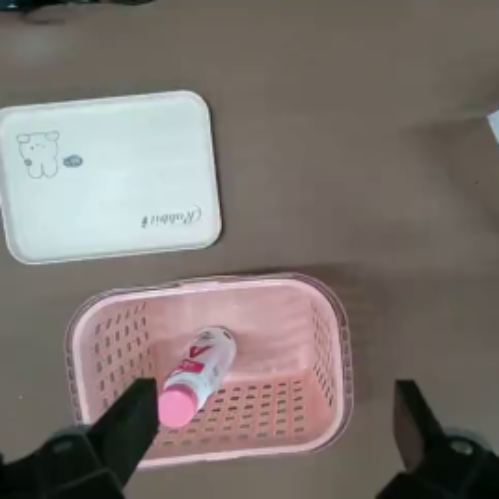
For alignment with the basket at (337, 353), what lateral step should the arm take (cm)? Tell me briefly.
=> From here, 4.3 centimeters right.
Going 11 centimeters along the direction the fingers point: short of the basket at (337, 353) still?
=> yes
